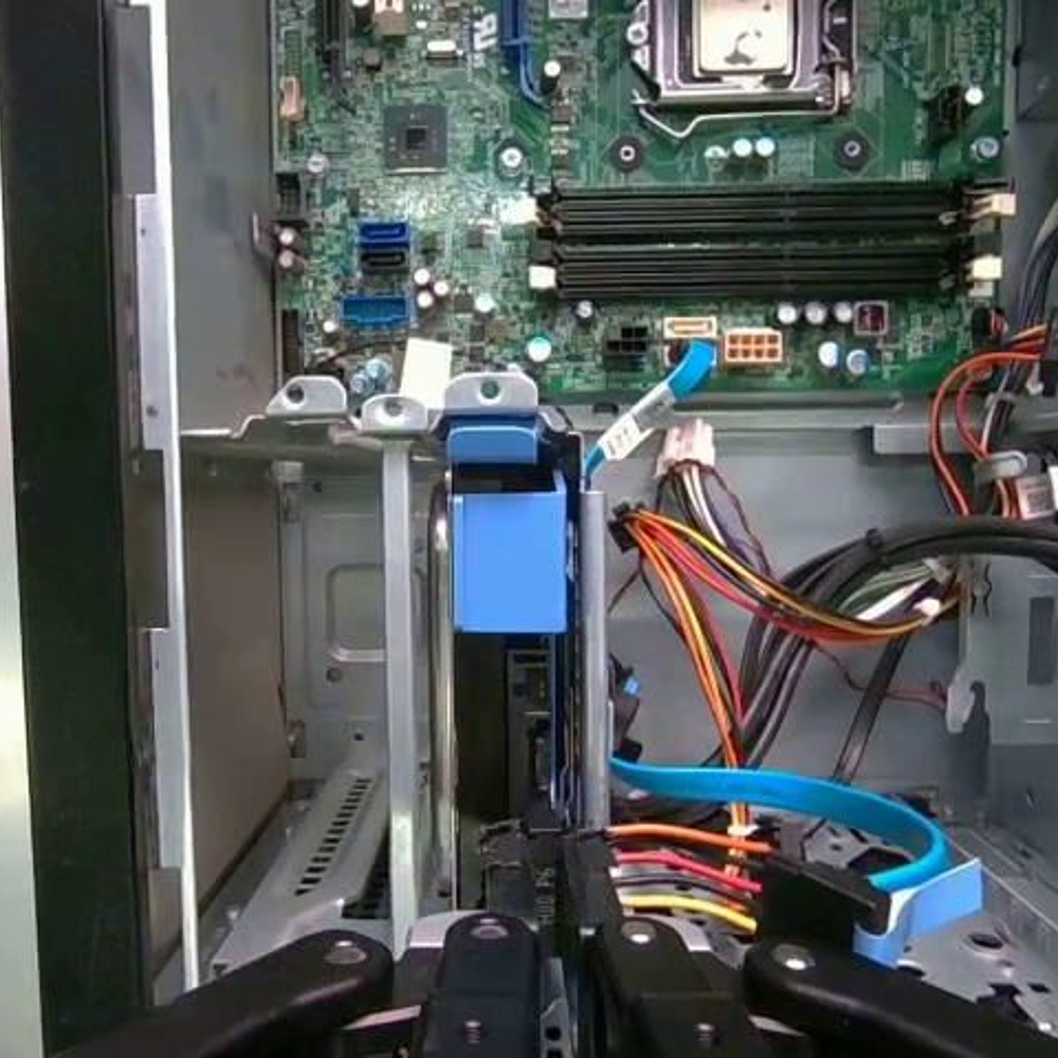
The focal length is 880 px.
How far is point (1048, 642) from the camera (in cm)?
25.8
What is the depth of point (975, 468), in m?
0.279
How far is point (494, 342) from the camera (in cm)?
30.1
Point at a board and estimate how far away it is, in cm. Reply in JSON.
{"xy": [340, 144], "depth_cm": 29.8}
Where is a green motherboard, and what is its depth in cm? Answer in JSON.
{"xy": [556, 188], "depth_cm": 29.2}
